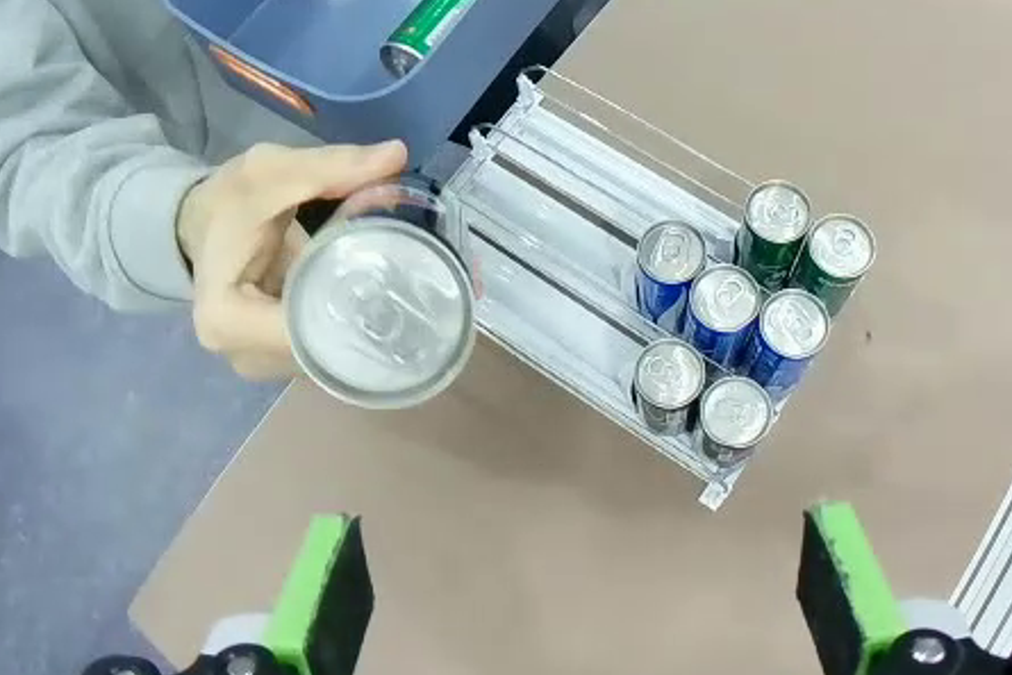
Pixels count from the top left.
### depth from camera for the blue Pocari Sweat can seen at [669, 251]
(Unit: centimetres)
59.8 cm.

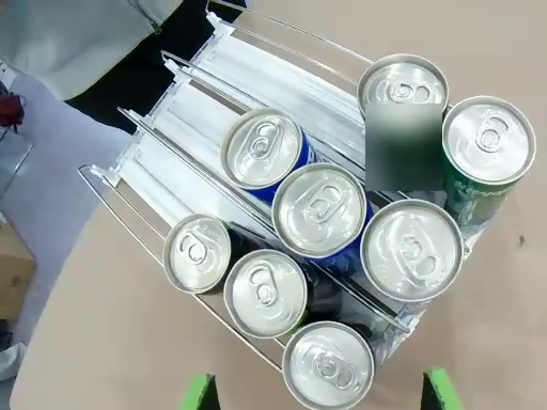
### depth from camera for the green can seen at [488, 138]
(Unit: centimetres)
18.3 cm.

